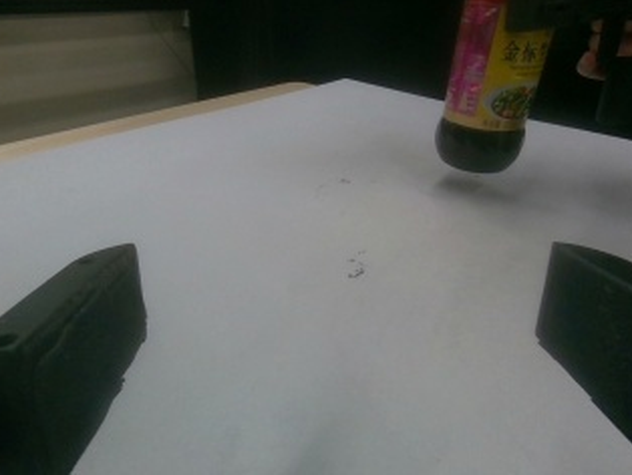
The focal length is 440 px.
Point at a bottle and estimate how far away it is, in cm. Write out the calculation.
Location: (500, 57)
Edges: (474, 172), (505, 30)
Apparent size = √((505 − 474)² + (172 − 30)²) = 145 px
Actual size ≈ 9.9 cm
Distance from the camera = focal length × actual size ÷ apparent size = 440 × 9.9 ÷ 145 = 30.0 cm
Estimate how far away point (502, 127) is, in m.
0.32
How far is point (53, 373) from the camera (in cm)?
6.4
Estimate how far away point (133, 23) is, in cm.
154.7
